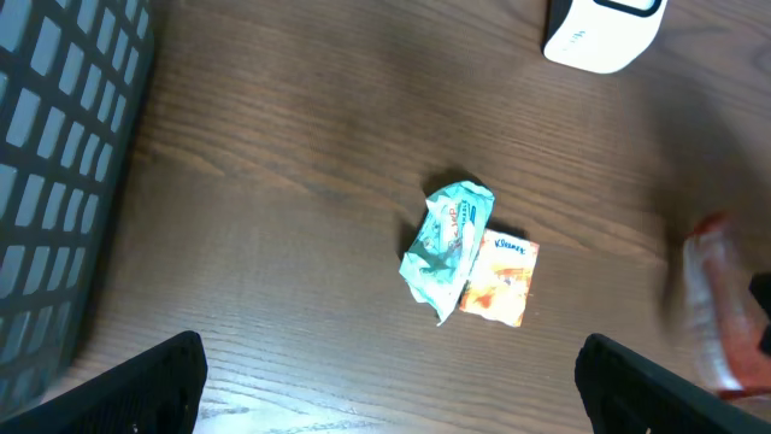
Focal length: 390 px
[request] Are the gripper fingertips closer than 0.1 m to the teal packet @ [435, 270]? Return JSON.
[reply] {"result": false}
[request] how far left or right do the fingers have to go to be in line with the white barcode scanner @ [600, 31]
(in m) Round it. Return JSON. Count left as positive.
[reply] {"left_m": -0.19}
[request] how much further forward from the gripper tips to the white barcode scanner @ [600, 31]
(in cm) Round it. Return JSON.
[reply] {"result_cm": 31}
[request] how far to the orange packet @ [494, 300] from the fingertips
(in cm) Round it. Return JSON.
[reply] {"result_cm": 25}
